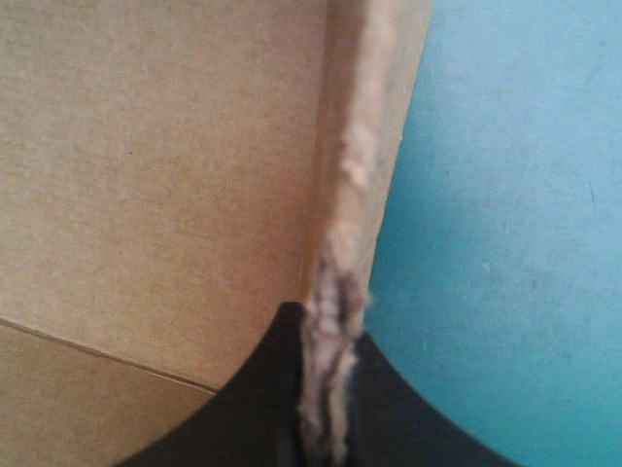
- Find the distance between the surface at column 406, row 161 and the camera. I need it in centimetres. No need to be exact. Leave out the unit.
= 20
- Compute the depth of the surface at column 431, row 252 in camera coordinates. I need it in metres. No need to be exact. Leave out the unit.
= 0.20
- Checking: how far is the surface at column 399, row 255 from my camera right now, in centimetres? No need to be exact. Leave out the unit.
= 20
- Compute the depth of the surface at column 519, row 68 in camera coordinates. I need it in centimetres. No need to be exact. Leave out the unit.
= 18
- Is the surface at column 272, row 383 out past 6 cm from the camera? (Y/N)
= Y
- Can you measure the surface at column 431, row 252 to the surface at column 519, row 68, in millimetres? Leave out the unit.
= 79
